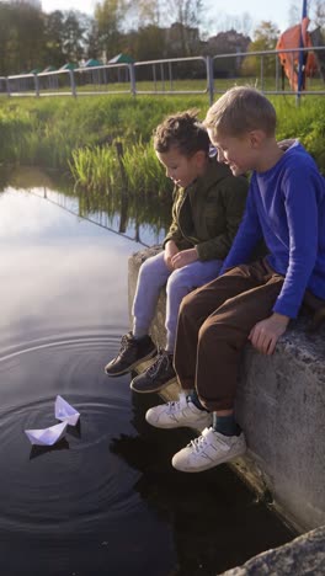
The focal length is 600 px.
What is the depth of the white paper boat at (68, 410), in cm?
260.7
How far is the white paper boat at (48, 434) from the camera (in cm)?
246.5
